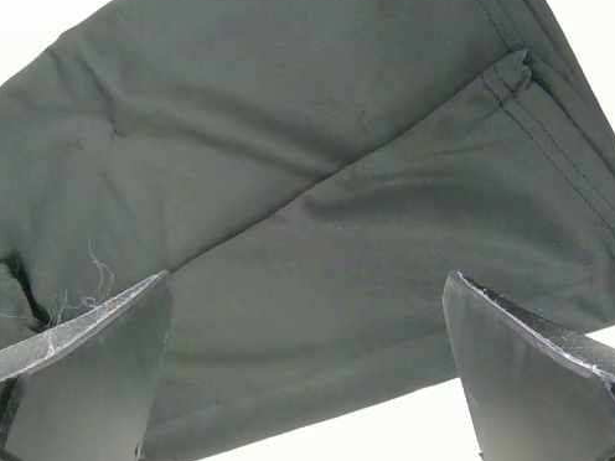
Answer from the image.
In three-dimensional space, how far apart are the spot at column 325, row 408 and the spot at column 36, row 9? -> 31.8 cm
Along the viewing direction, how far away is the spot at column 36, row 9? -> 31.7 cm
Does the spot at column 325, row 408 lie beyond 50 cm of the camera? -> nope
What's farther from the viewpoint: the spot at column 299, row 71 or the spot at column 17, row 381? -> the spot at column 299, row 71
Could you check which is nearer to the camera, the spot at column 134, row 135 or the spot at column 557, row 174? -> the spot at column 557, row 174
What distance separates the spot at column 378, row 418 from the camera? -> 27.7 cm
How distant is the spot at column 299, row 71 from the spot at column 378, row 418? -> 19.7 cm
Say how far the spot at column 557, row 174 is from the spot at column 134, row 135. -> 24.2 cm
